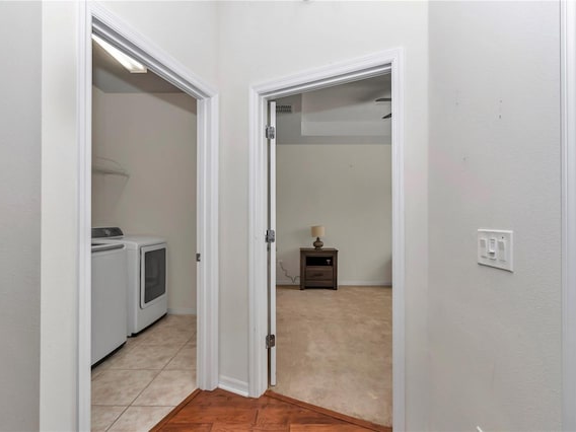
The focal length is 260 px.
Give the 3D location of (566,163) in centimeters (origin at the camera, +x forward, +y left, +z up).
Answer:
(66, -73, 14)

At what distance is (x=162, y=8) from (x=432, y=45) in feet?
4.94

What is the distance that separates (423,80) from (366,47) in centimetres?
39

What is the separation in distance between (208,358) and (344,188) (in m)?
3.80

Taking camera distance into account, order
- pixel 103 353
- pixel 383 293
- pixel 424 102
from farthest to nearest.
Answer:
pixel 383 293 → pixel 103 353 → pixel 424 102

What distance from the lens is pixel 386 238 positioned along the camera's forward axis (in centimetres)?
488

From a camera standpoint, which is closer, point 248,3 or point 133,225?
point 248,3

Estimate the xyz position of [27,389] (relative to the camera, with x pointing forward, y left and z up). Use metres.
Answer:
(0.93, 0.87, -0.59)

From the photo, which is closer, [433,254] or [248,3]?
[433,254]

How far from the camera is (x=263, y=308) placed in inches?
73.6

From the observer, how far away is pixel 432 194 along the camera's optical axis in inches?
51.6

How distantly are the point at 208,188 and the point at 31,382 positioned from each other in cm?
127

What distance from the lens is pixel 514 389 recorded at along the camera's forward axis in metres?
0.83

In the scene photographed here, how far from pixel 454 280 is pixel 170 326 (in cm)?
294

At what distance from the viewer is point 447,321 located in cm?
118

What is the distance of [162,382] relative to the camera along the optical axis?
1975mm

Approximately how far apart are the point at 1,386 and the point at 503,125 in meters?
1.81

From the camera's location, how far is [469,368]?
1.04 metres

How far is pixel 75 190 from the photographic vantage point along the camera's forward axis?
3.65 ft

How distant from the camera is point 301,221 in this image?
16.5ft

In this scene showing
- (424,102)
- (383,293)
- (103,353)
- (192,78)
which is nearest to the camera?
(424,102)

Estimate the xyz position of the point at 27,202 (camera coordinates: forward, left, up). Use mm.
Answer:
(944, 884, 47)

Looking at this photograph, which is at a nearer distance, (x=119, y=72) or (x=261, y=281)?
(x=261, y=281)
